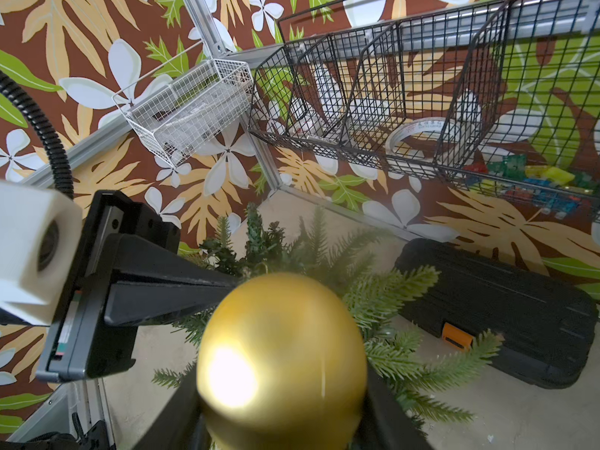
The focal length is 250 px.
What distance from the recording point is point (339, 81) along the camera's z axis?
18.72 inches

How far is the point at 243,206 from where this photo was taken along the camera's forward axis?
34.79 inches

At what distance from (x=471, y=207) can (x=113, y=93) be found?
29.80 inches

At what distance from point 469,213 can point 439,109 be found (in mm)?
199

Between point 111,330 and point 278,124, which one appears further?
point 278,124

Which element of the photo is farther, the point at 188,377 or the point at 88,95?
the point at 88,95

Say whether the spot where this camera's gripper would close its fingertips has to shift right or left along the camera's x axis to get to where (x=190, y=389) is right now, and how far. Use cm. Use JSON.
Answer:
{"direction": "left", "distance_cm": 2.5}

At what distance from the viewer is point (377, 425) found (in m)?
0.069

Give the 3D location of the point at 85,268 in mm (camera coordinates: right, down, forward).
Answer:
(-122, 23, 132)

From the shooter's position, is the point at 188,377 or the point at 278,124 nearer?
the point at 188,377

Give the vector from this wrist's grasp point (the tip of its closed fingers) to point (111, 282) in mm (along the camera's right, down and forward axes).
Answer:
(-95, -21, 34)

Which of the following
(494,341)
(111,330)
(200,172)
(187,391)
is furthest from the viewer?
(200,172)

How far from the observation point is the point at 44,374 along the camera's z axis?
0.372 ft

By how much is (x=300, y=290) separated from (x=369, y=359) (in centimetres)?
12.5

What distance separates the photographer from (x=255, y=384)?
0.065 metres

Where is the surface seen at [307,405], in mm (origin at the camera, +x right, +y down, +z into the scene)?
(2, 43, 65)

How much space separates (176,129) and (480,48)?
0.491 meters

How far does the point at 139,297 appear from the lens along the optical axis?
13.1 cm

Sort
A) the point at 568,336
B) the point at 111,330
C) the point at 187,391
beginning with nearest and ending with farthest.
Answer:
the point at 187,391 < the point at 111,330 < the point at 568,336

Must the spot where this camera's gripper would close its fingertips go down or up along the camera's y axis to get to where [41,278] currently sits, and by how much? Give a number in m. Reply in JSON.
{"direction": "up", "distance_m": 0.033}

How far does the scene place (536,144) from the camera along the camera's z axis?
35.2 cm

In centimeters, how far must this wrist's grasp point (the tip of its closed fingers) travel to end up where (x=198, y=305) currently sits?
7.1

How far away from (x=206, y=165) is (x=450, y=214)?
630 mm

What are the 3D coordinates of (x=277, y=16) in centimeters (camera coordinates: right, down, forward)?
(-4.5, -36.3, 46.8)

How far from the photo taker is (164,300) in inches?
5.34

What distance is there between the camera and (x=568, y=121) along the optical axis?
0.318 metres

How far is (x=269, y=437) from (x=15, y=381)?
87.7 cm
